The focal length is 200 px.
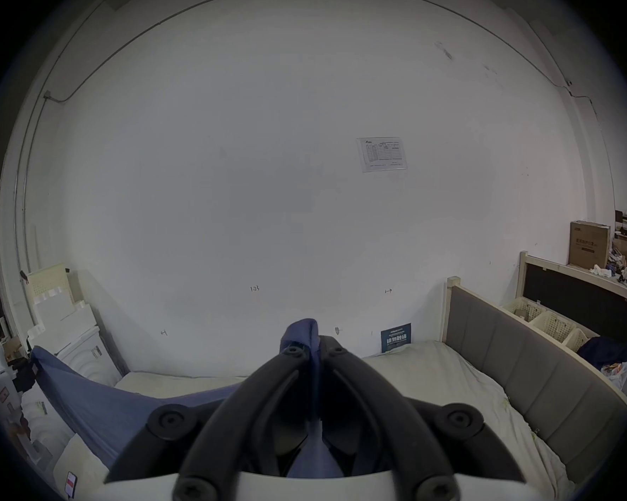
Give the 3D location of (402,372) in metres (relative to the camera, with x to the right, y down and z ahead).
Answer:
(0.403, 0.548, 0.740)

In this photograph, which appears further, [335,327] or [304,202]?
[335,327]

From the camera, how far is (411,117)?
784 mm

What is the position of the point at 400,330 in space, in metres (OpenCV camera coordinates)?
(0.455, 0.417, 0.933)

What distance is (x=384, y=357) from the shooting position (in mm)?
890

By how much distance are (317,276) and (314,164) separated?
0.487 m

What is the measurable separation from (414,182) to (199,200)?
39.21 inches

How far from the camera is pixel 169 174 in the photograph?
30.75 inches

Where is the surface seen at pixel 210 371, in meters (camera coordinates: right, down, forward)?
(-0.585, 0.683, 0.906)

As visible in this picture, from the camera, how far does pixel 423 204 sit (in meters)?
0.847

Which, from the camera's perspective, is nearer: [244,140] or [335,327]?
[244,140]

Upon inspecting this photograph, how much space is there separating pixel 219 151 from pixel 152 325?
104.3cm

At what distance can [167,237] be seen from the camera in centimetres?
82.5

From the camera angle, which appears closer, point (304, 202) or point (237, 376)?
point (304, 202)

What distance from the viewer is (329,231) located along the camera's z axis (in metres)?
0.850

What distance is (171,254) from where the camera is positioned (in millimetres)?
837

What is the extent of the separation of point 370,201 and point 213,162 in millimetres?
731

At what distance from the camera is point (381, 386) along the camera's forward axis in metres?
0.061

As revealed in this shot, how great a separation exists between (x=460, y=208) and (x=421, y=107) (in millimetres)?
575

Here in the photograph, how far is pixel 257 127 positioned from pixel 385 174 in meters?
0.609

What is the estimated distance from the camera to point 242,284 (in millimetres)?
867
